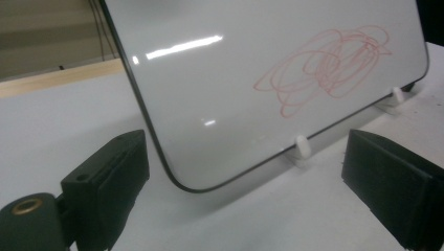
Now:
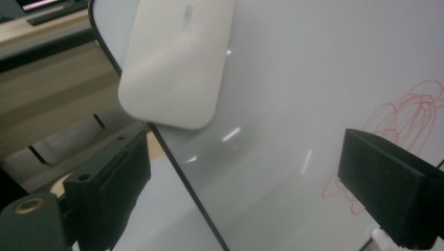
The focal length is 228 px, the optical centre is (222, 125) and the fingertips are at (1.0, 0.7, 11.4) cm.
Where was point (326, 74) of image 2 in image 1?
out of view
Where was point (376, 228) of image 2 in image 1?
[302, 135]
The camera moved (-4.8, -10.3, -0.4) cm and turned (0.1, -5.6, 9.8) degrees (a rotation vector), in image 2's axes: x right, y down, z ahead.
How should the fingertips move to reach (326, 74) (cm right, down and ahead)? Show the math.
Same point in image 1: out of view, so can't triangulate
Estimated depth ≈ 22.1 cm
Right of the camera = (x - centre x) × depth / focal length = (326 - 222) × 22.1 / 228 = 10.1 cm
Down from the camera = (y - centre y) × depth / focal length = (74 - 125) × 22.1 / 228 = -4.9 cm
Offset = (right, down, depth) - fingertips = (10.1, -4.9, 22.1) - (1.0, 0.7, 11.4) = (9.1, -5.6, 10.7) cm
Would the fingertips close on that exact spot? no
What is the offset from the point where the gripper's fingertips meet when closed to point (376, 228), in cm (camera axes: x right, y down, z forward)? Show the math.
Same point in image 1: (302, 135)
Lens distortion: small
Without the rotation = (302, 135) rotated by (-0.1, 5.6, -9.8) degrees = (329, 120)
Parallax in y = 120 - 228 = -108 px
Pixels from centre = 120 - 125 = -5 px
Depth = (focal length × move down - pixels from centre × move ahead) / parallax = (228 × (-10.3) - (-5) × (-0.4)) / (-108) = (-2348.4 - 2) / (-108) = -2350.4 / (-108) = 21.8 cm
Right of the camera ≈ 14.9 cm
Down from the camera ≈ 10.0 cm
Offset = (right, down, depth) - fingertips = (14.9, 10.0, 21.8) - (1.0, 0.7, 11.4) = (13.9, 9.3, 10.4) cm
Would the fingertips close on that exact spot? no
